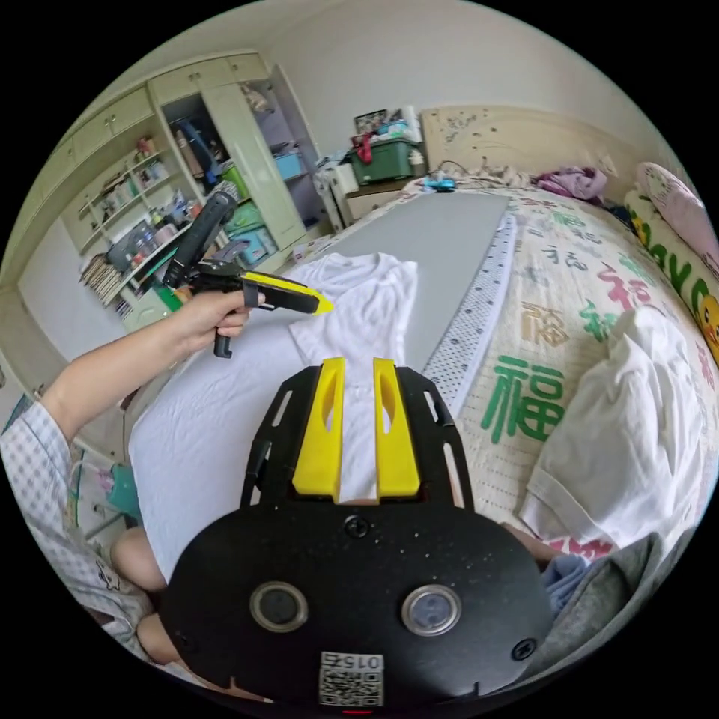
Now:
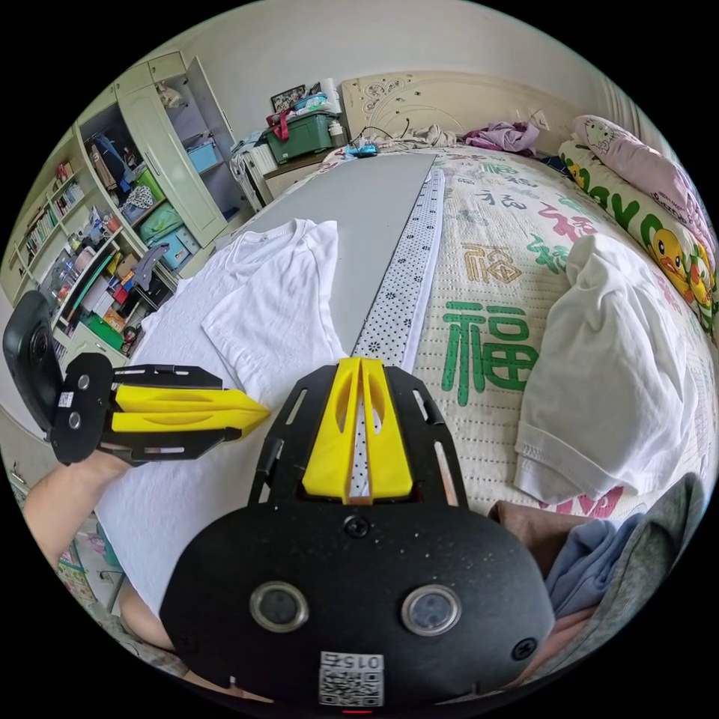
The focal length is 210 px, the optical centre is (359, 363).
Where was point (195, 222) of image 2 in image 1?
[276, 226]
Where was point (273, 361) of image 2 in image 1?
[352, 374]
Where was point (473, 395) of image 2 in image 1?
[504, 437]
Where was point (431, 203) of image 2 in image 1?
[500, 256]
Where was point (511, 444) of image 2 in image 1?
[524, 482]
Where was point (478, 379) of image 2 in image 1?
[511, 425]
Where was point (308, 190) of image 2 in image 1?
[390, 221]
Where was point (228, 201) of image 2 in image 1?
[309, 212]
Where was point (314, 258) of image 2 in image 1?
[395, 294]
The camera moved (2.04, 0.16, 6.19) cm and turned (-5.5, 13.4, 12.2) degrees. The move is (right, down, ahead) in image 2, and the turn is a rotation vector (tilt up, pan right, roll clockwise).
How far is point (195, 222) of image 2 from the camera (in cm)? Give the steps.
Match in image 1: (276, 226)
Lens distortion: too large to triangulate
Depth ≈ 172.8 cm
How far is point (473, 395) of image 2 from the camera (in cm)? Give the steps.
Match in image 1: (504, 437)
Lens distortion: too large to triangulate
Depth ≈ 18.7 cm
